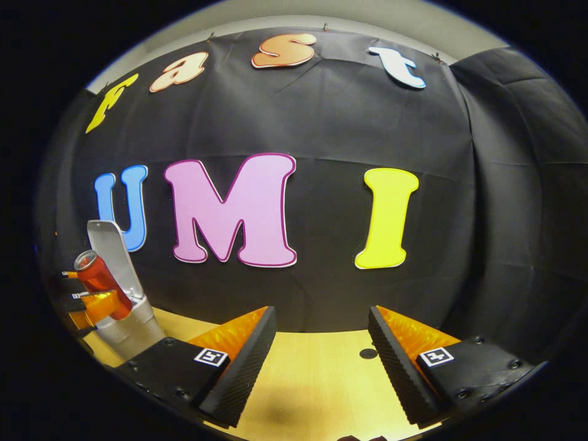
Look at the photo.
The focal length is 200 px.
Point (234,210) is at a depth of 46.1 centimeters.
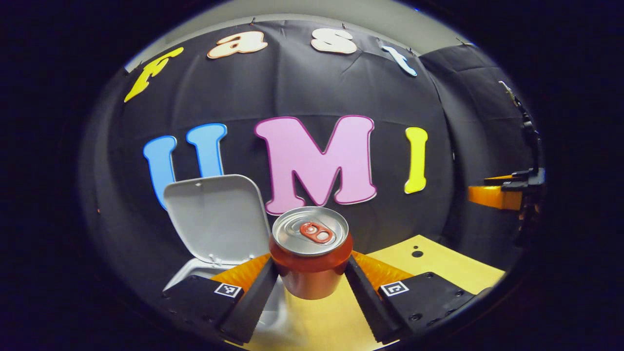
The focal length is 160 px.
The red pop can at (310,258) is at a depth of 8.6 centimeters.
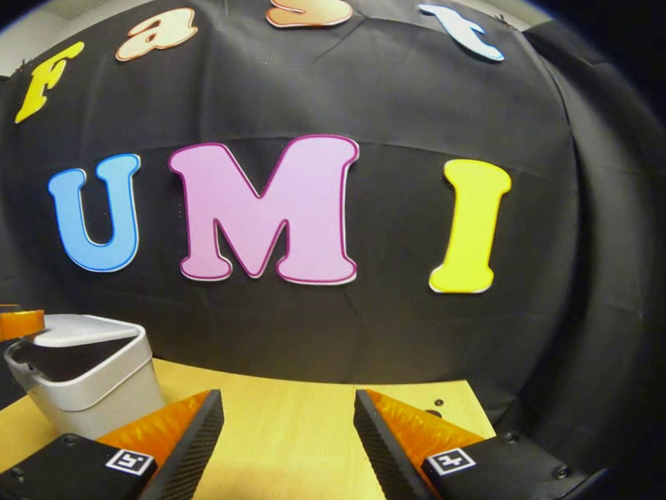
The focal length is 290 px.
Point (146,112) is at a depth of 43.0 centimeters.
